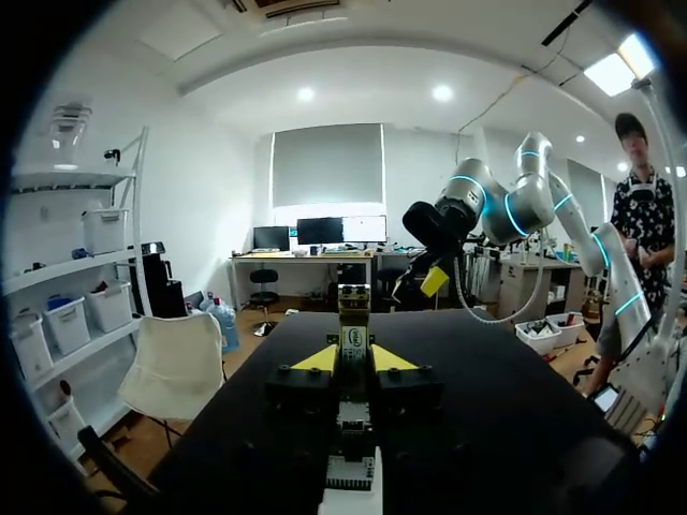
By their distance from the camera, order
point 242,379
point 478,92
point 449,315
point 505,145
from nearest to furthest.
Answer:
point 242,379 → point 449,315 → point 478,92 → point 505,145

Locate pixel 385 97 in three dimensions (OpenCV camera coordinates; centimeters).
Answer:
(37.6, -192.1, 209.3)

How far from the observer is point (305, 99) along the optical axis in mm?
2100

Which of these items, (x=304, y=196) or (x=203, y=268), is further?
(x=304, y=196)

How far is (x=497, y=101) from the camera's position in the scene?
1.711m

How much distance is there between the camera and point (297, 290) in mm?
3225

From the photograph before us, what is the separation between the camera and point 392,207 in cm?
299.1

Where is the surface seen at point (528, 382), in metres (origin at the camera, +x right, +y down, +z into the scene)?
(0.342, 0.235, 0.293)

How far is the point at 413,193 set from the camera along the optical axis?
2.934 m

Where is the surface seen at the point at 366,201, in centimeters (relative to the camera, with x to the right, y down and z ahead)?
(17.8, -83.7, 300.9)

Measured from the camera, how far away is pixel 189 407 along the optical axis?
65.3cm

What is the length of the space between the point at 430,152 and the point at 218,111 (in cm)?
292.9

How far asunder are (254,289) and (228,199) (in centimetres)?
135.1

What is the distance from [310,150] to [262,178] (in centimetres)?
86.3

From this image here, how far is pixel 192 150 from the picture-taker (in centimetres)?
177.9

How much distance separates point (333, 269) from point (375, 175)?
4.699 ft

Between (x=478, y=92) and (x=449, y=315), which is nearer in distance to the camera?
(x=449, y=315)

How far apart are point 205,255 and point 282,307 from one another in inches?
48.17

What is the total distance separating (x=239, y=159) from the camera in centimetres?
269.6

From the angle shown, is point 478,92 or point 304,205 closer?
point 478,92

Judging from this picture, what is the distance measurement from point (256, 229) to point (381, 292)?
2.105 meters

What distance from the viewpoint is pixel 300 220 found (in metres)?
2.816

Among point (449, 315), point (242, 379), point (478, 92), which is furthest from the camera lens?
point (478, 92)
